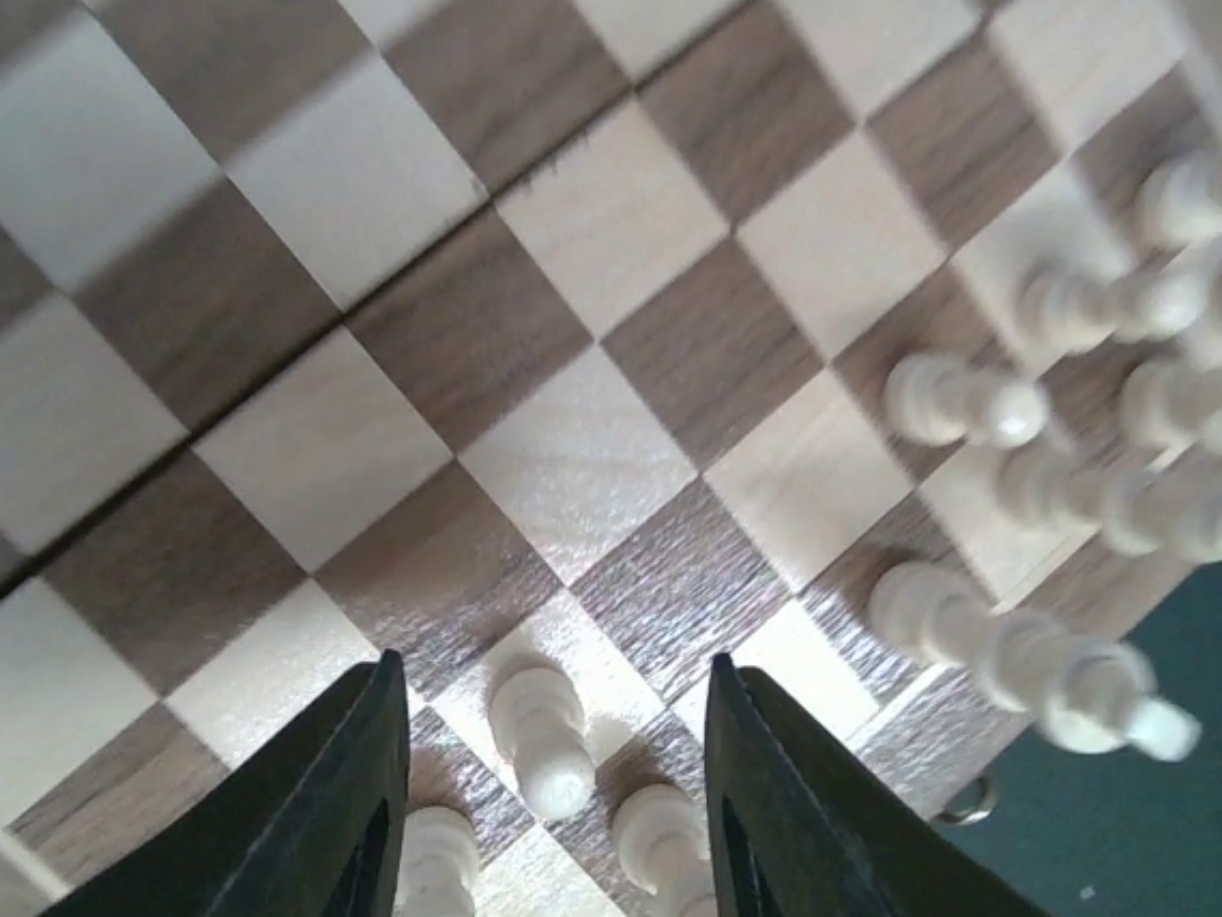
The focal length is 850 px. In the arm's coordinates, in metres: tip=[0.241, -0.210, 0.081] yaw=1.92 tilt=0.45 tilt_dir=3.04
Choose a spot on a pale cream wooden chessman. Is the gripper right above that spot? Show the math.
Pale cream wooden chessman: at (1089, 690)
Where the gripper would land: (505, 599)
Gap right in the image ≈ 0.070 m
Gap up in the image ≈ -0.003 m
Image right, in the arm's axes = (cos(yaw), sin(yaw)) = (cos(1.92), sin(1.92)) = (-0.342, 0.940)
Image up, in the arm's axes = (-sin(yaw), cos(yaw)) = (-0.940, -0.342)
Move = gap right × image right + gap up × image up = 0.070 × (-0.342, 0.940) + (-0.003) × (-0.940, -0.342) = (-0.021, 0.067) m
Goal = tip + move = (0.241, -0.210) + (-0.021, 0.067) = (0.220, -0.143) m
Distance to move = √((-0.021)² + 0.067²) = 0.070 m
Lined up (within 0.02 m)? 0.070 ≥ 0.02, so no
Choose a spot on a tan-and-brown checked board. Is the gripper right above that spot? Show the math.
Tan-and-brown checked board: at (731, 153)
Where the gripper would land: (505, 599)
Gap right in the image ≈ 0.038 m
Gap up in the image ≈ 0.076 m
Image right, in the arm's axes = (cos(yaw), sin(yaw)) = (cos(1.92), sin(1.92)) = (-0.342, 0.940)
Image up, in the arm's axes = (-sin(yaw), cos(yaw)) = (-0.940, -0.342)
Move = gap right × image right + gap up × image up = 0.038 × (-0.342, 0.940) + 0.076 × (-0.940, -0.342) = (-0.084, 0.010) m
Goal = tip + move = (0.241, -0.210) + (-0.084, 0.010) = (0.157, -0.200) m
Distance to move = √((-0.084)² + 0.010²) = 0.085 m
Lined up (within 0.02 m)? 0.085 ≥ 0.02, so no
